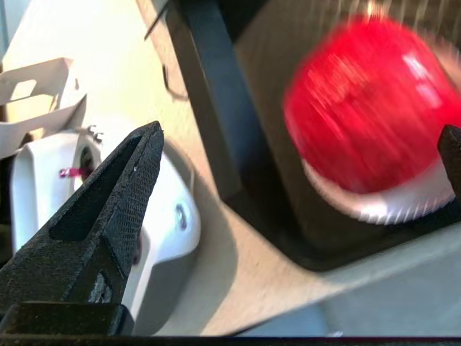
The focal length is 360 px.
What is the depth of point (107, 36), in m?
0.446
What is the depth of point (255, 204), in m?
0.239
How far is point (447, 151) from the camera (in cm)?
11.6
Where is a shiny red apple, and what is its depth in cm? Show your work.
Location: (374, 99)
Endpoints: (311, 167), (431, 50)
Size in the image = √((431 − 311)² + (167 − 50)²) = 168 px
Physical size ≈ 6.7 cm
Distance from the camera = focal length × physical size ÷ size in the image = 360 × 6.7 ÷ 168 = 14.4 cm
